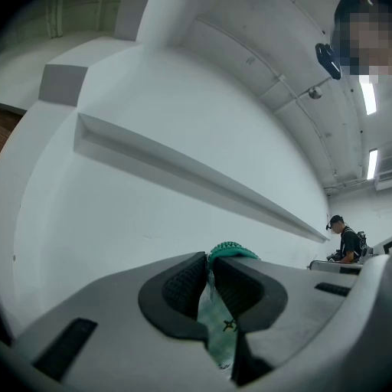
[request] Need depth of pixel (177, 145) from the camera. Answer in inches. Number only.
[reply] 22.6
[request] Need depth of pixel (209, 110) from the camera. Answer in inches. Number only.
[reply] 28.9
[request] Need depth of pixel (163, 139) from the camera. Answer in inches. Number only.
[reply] 21.5
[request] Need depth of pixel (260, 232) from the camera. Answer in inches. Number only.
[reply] 36.7
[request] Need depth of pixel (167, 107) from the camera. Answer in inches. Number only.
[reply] 23.2
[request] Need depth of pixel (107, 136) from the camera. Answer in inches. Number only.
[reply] 21.3
